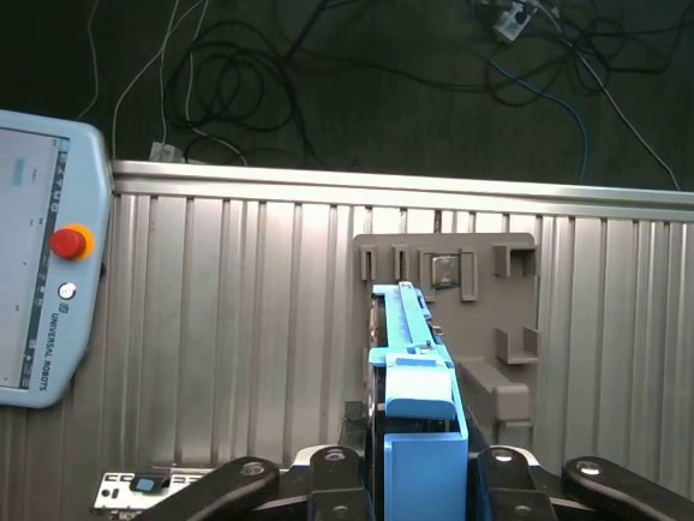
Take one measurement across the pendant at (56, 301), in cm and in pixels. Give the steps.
Actual size ≈ 29.1 cm
Endpoints: (56, 119), (56, 402)
Size in pixels = 402 − 119 = 283 px
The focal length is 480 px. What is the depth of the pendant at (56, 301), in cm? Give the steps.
Depth = focal length × actual size ÷ size in pixels = 480 × 29.1 ÷ 283 = 49.4 cm
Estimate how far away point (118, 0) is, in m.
1.326
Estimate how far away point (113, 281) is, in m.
0.518
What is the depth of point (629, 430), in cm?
55.7
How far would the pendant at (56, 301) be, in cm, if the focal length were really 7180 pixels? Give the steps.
Depth = focal length × actual size ÷ size in pixels = 7180 × 29.1 ÷ 283 = 738.3 cm
